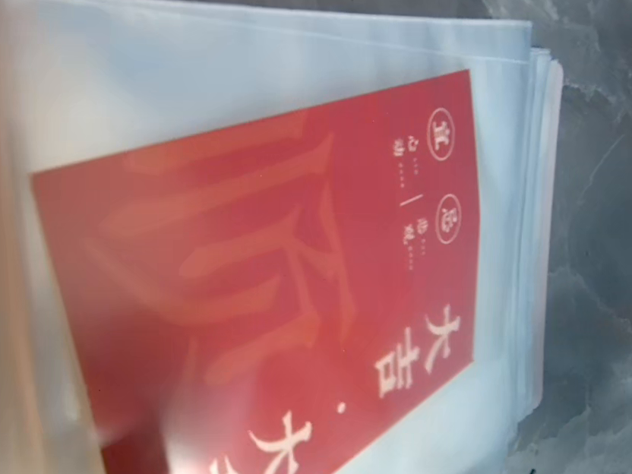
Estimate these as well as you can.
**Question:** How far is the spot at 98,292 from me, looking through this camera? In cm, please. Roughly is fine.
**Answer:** 9 centimeters.

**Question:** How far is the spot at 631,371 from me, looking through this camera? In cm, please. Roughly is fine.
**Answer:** 37 centimeters.

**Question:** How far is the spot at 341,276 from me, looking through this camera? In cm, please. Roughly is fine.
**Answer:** 14 centimeters.

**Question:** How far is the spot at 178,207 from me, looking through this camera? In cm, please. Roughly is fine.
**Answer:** 10 centimeters.

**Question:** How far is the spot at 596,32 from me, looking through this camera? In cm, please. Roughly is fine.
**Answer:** 29 centimeters.

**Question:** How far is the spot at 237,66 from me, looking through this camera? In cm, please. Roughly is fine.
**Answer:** 11 centimeters.

